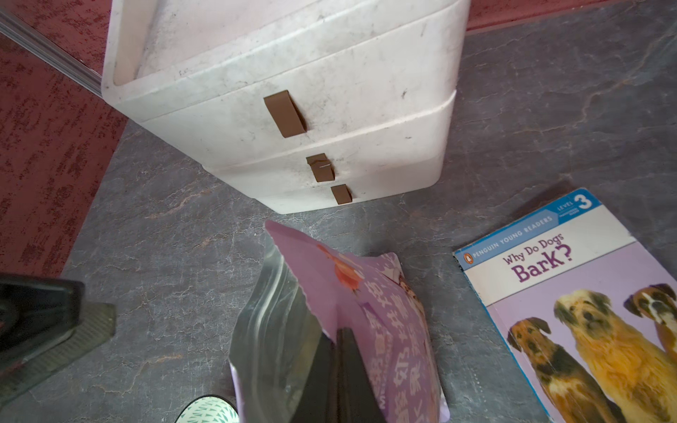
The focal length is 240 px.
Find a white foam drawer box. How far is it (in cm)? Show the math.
Location: (293, 92)
Edges: (112, 106), (452, 106)
Size in the image = 452 - 112 = 340 px
Real size ≈ 27.2 cm
Depth = focal length × real size / size in the image = 240 × 27.2 / 340 = 19.2 cm
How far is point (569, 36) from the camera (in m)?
0.342
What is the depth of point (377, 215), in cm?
34.8
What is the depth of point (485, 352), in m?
0.259
